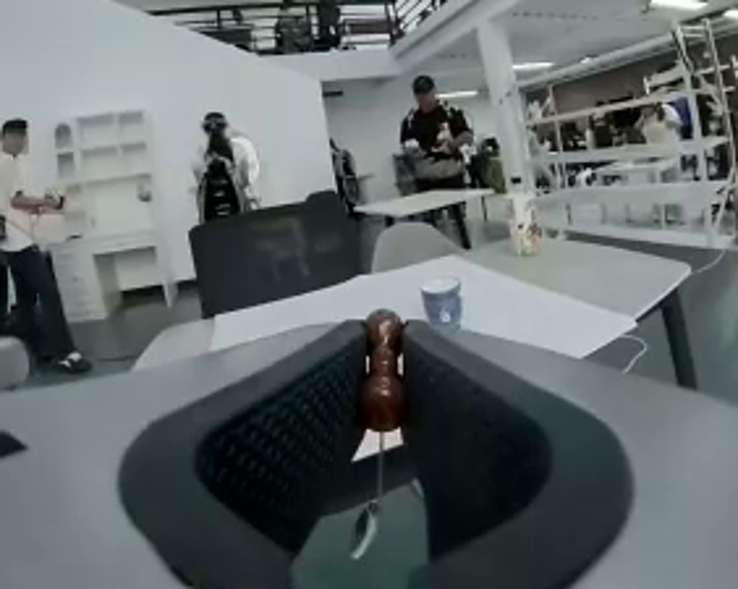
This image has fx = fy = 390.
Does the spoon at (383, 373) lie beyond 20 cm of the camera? no
